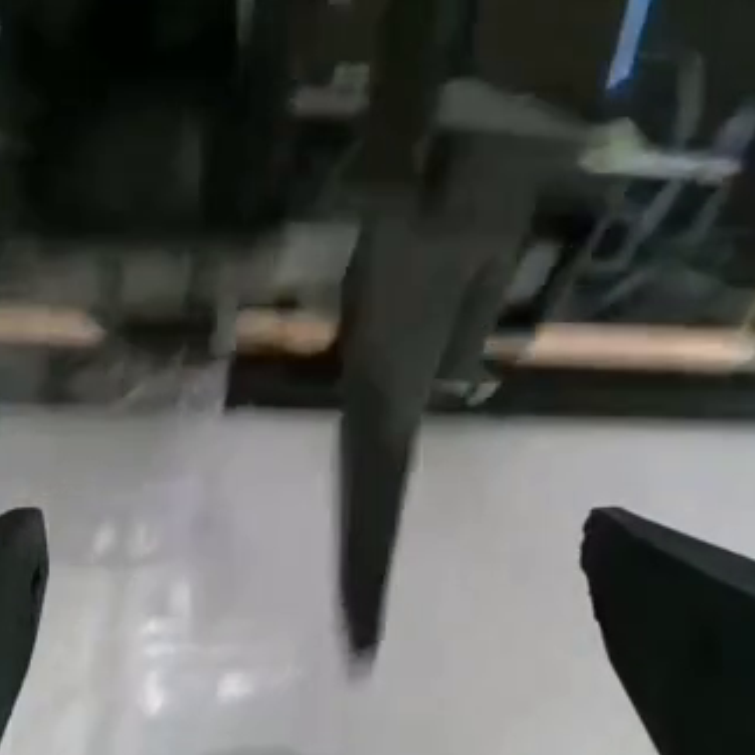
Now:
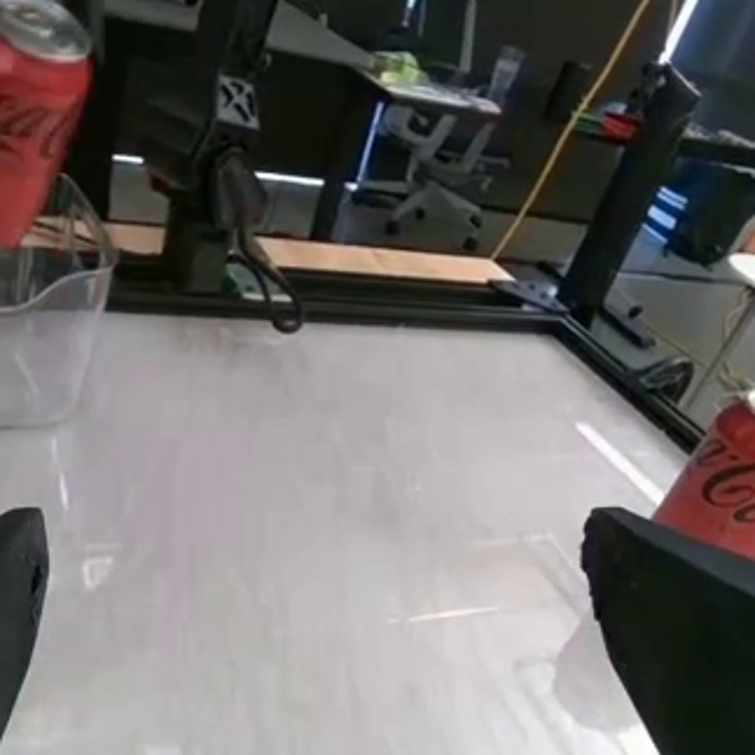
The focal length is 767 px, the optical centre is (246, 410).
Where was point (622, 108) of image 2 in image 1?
out of view
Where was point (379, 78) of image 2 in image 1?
[588, 153]
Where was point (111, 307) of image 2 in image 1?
[272, 406]
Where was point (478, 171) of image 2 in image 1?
[713, 241]
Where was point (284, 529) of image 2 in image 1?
[471, 691]
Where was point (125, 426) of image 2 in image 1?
[275, 547]
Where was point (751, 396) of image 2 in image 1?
out of view
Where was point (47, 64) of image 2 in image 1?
moved
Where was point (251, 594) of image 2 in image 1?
out of view
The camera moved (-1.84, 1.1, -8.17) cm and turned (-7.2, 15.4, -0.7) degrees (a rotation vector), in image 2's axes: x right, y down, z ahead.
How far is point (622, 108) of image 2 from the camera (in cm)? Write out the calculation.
Same point in image 1: out of view, so can't triangulate
Depth ~ 262.5 cm
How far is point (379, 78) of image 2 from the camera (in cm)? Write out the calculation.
Same point in image 1: (588, 153)
Lens distortion: small
With the camera's turn undone = (588, 153) rotated by (7.2, -15.4, 0.7) degrees = (376, 69)
Shift in y = 69 - 78 = -9 px, too small to triangulate
Depth ~ 238.8 cm
